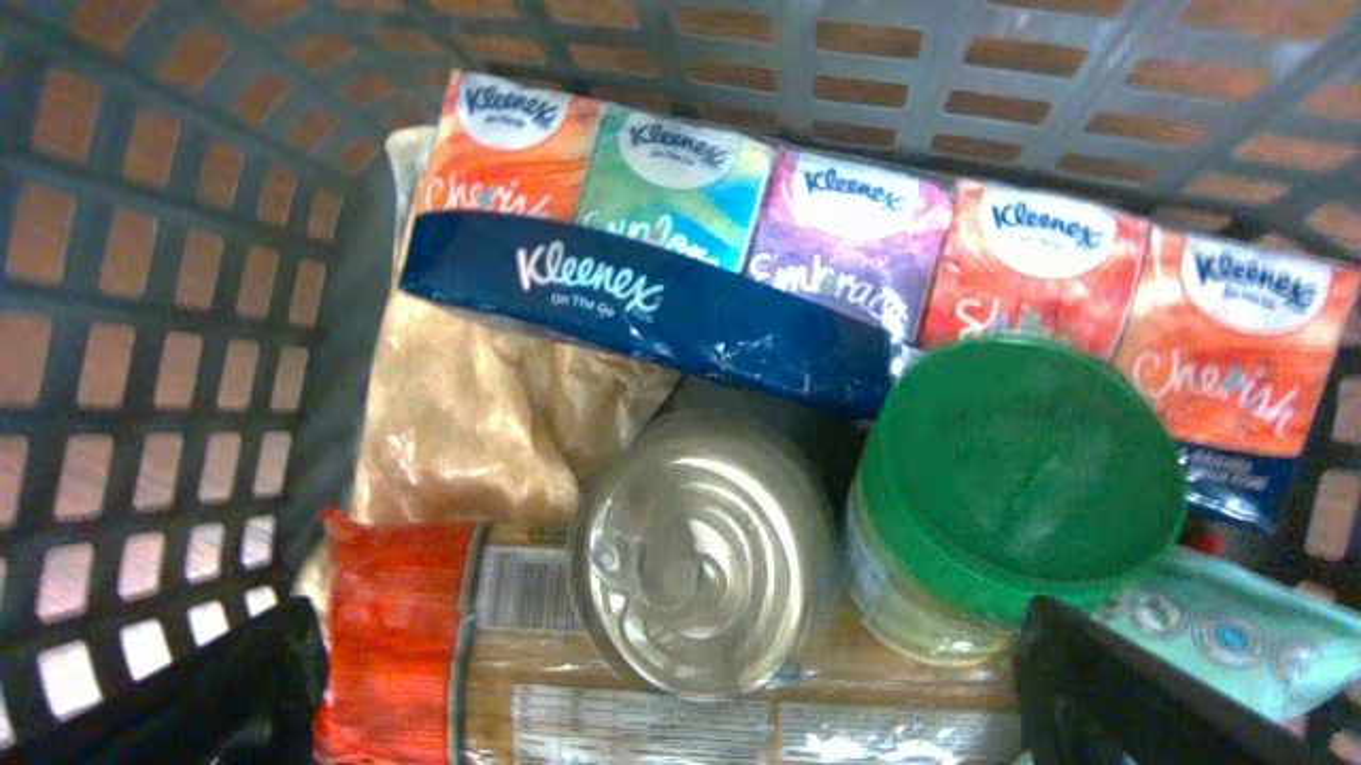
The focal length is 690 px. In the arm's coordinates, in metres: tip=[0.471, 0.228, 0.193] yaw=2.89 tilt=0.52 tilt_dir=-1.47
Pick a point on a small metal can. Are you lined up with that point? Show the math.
Small metal can: pixel (702, 530)
Where the gripper would land: (740, 530)
Offset right in the picture ≈ -0.010 m
Offset up in the picture ≈ -0.001 m
Picture right, in the arm's axes = (cos(yaw), sin(yaw)) = (cos(2.89), sin(2.89)) = (-0.969, 0.249)
Picture up, in the arm's axes = (-sin(yaw), cos(yaw)) = (-0.249, -0.969)
Move = offset right × picture right + offset up × picture up = -0.010 × (-0.969, 0.249) + (-0.001) × (-0.249, -0.969) = (0.010, -0.002) m
Goal = tip + move = (0.471, 0.228) + (0.010, -0.002) = (0.481, 0.226) m
Distance to move = √(0.010² + (-0.002)²) = 0.010 m
Lined up (within 0.02 m)? 0.010 < 0.02, so yes
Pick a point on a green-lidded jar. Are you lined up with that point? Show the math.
Green-lidded jar: pixel (1017, 502)
Where the gripper would land: (740, 530)
Offset right in the picture ≈ 0.062 m
Offset up in the picture ≈ 0.012 m
Picture right, in the arm's axes = (cos(yaw), sin(yaw)) = (cos(2.89), sin(2.89)) = (-0.969, 0.249)
Picture up, in the arm's axes = (-sin(yaw), cos(yaw)) = (-0.249, -0.969)
Move = offset right × picture right + offset up × picture up = 0.062 × (-0.969, 0.249) + 0.012 × (-0.249, -0.969) = (-0.063, 0.004) m
Goal = tip + move = (0.471, 0.228) + (-0.063, 0.004) = (0.408, 0.232) m
Distance to move = √((-0.063)² + 0.004²) = 0.063 m
Lined up (within 0.02 m)? 0.063 ≥ 0.02, so no
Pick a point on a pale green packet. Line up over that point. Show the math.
Pale green packet: pixel (1245, 634)
Where the gripper would land: (740, 530)
Offset right in the picture ≈ 0.129 m
Offset up in the picture ≈ -0.026 m
Picture right, in the arm's axes = (cos(yaw), sin(yaw)) = (cos(2.89), sin(2.89)) = (-0.969, 0.249)
Picture up, in the arm's axes = (-sin(yaw), cos(yaw)) = (-0.249, -0.969)
Move = offset right × picture right + offset up × picture up = 0.129 × (-0.969, 0.249) + (-0.026) × (-0.249, -0.969) = (-0.119, 0.057) m
Goal = tip + move = (0.471, 0.228) + (-0.119, 0.057) = (0.352, 0.285) m
Distance to move = √((-0.119)² + 0.057²) = 0.132 m
Lined up to begin with (within 0.02 m)? 0.132 ≥ 0.02, so no
